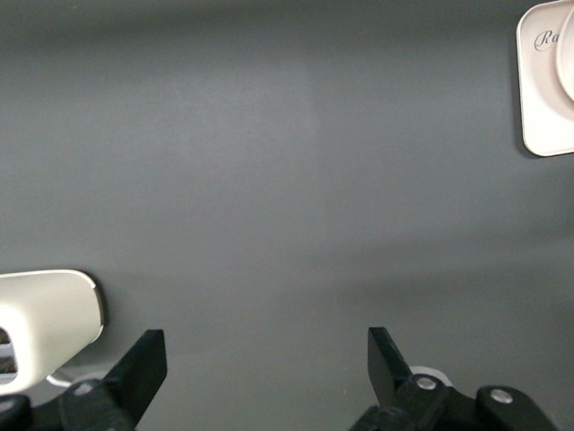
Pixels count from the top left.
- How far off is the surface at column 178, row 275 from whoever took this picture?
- 59.2 cm
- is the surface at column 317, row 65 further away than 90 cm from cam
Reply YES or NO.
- NO
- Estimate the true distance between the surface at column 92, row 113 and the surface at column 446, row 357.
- 71.8 cm
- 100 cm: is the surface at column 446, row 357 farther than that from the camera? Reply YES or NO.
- NO
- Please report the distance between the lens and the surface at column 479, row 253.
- 56.7 cm
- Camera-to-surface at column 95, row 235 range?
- 58.8 cm
